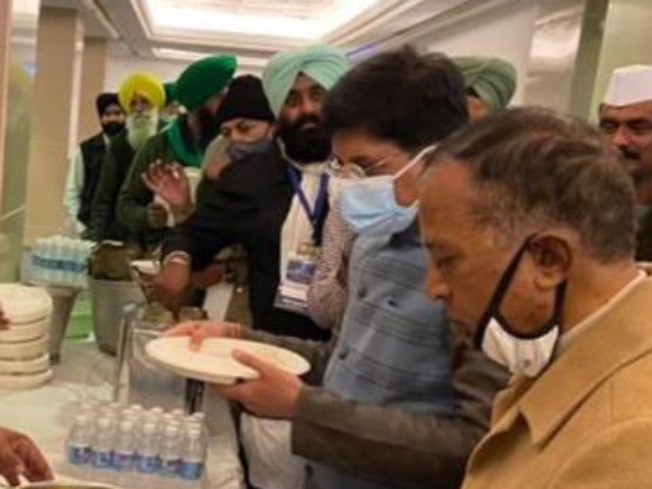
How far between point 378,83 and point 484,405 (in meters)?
0.48

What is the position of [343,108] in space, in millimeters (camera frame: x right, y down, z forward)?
(24, -200, 1356)

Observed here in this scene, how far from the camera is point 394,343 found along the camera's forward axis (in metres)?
1.26

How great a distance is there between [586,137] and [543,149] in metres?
0.05

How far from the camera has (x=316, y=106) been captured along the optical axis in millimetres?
2024

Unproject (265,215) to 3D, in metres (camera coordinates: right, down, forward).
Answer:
(-0.14, -0.07, 2.09)

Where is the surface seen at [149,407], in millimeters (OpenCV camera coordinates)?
(-356, 330, 1820)

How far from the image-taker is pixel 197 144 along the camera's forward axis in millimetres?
3042

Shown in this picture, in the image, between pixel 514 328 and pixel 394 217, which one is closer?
pixel 514 328

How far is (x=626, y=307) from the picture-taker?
71 centimetres

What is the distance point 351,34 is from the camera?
551 cm

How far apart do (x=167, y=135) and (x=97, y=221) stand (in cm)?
42

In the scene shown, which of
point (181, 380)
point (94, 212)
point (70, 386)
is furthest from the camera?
point (94, 212)

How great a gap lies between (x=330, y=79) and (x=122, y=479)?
97 cm

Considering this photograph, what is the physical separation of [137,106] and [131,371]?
1788mm

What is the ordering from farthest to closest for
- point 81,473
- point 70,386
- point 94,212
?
point 94,212
point 70,386
point 81,473

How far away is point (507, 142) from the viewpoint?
74 centimetres

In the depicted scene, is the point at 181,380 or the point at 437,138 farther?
the point at 181,380

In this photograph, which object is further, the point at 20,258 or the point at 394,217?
the point at 20,258

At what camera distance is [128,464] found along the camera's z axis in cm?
151

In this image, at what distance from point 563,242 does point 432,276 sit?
0.46 feet

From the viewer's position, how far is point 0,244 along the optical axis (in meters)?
2.35

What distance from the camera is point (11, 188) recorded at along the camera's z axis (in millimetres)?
2458
